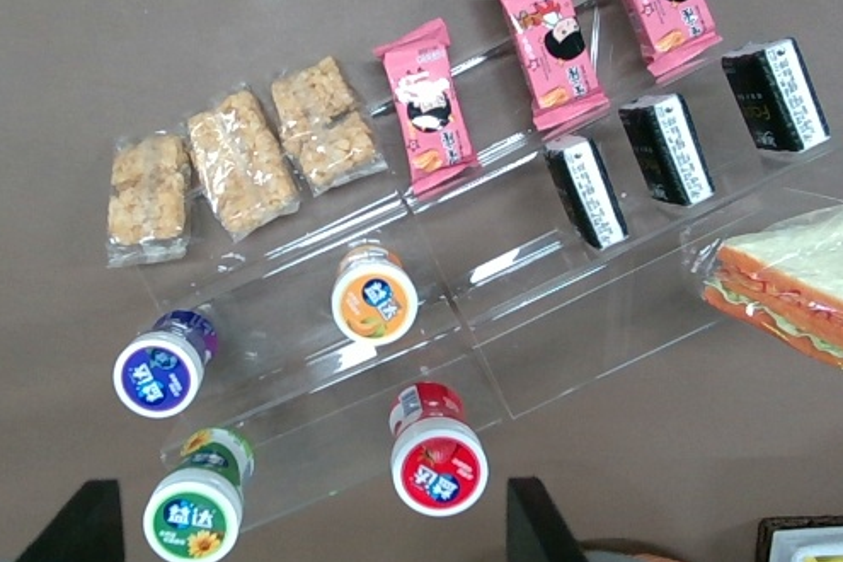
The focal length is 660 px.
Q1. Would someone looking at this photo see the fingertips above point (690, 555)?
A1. Yes.

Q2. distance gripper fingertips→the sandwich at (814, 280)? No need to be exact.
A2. Looks like 34 centimetres.

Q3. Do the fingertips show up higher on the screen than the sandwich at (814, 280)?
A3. No.

